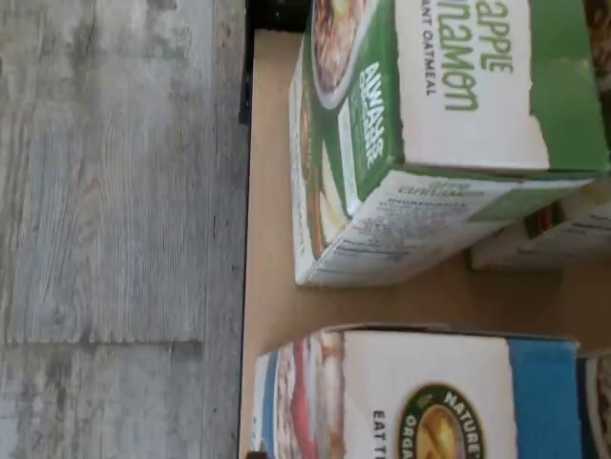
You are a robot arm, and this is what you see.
What distance separates the green apple cinnamon box at 419,143 from the camera?
The green apple cinnamon box at 419,143 appears at a camera distance of 15.4cm.

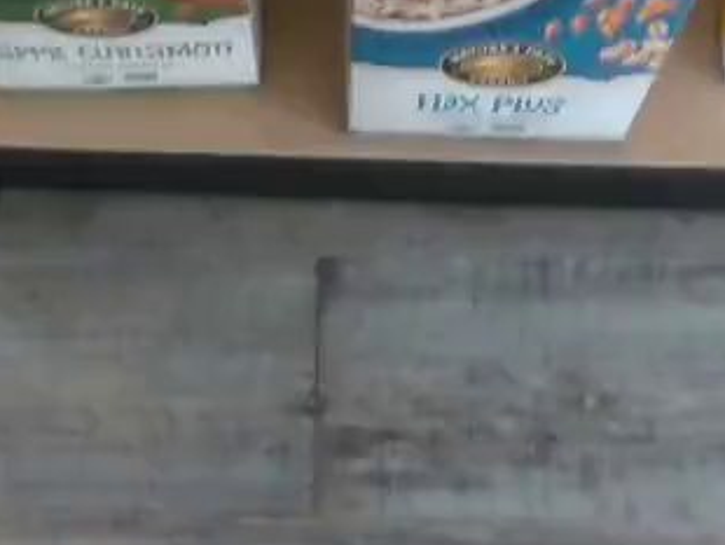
What distance separates the bottom shelf at 445,160 from the camera?
The bottom shelf at 445,160 appears at a camera distance of 66.1cm.

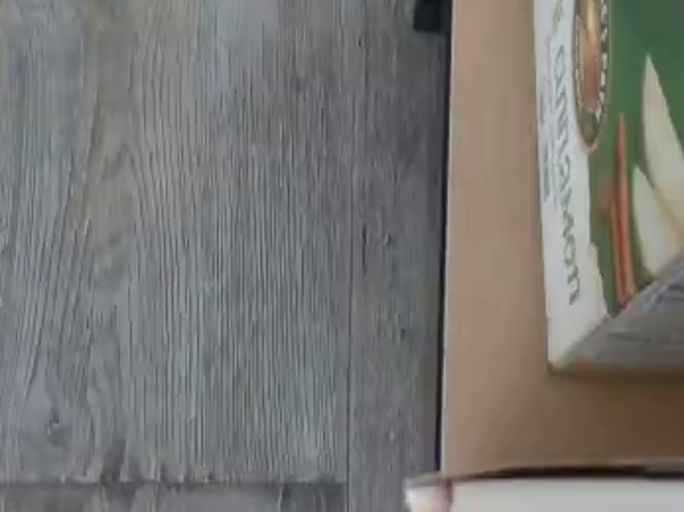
What distance separates the bottom shelf at 497,333 from the camera?
The bottom shelf at 497,333 appears at a camera distance of 34.2cm.

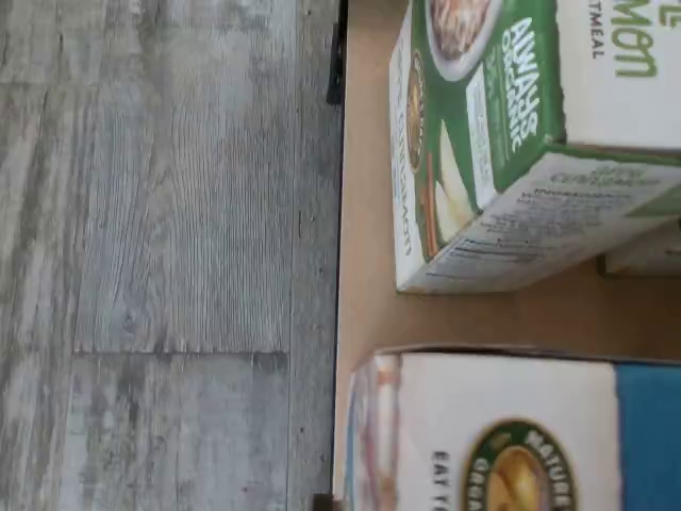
What distance separates the spot at 642,176 from the camera?
The spot at 642,176 appears at a camera distance of 15.1cm.

